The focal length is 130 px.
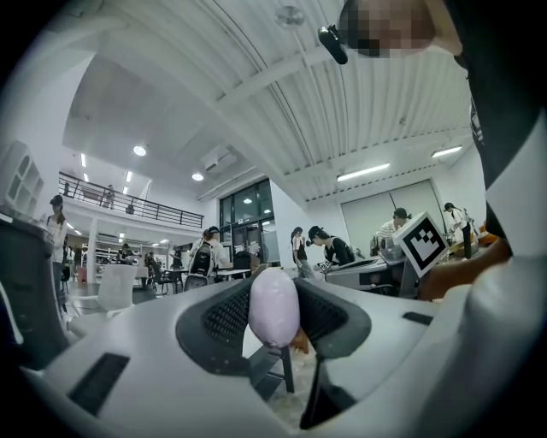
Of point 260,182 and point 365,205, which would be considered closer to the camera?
point 365,205

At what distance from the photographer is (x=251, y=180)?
586.7cm

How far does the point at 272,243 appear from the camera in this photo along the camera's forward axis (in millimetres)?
5080

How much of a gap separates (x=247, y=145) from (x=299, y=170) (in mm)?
1397

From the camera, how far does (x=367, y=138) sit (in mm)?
1734

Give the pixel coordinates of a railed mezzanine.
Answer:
(128, 205)

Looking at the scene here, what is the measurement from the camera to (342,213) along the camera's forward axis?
12.533ft

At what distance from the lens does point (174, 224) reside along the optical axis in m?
5.332

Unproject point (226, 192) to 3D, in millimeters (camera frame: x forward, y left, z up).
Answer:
(6415, 2352, 1249)

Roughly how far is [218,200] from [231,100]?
658.5cm

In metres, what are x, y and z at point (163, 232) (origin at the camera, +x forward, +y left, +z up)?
(4.839, 4.898, -0.738)

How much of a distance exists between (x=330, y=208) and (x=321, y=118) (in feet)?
9.989

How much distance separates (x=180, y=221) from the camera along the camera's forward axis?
586.8cm

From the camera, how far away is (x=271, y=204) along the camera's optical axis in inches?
217.53

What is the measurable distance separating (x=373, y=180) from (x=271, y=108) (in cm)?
377.9

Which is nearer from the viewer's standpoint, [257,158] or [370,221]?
[257,158]

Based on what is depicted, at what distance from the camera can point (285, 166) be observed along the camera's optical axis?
2.484 metres

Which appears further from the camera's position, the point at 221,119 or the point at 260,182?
the point at 260,182
